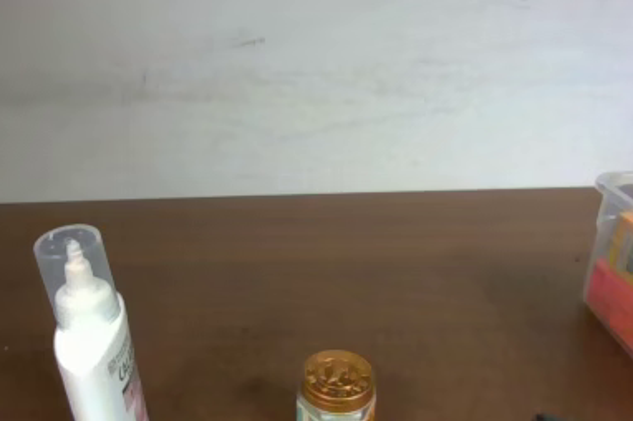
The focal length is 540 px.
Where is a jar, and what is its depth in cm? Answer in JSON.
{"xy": [337, 395], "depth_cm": 27.9}
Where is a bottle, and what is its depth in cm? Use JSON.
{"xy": [93, 343], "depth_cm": 24.0}
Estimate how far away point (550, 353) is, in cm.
37.3
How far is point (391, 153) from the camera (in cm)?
60.1
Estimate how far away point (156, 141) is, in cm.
59.7
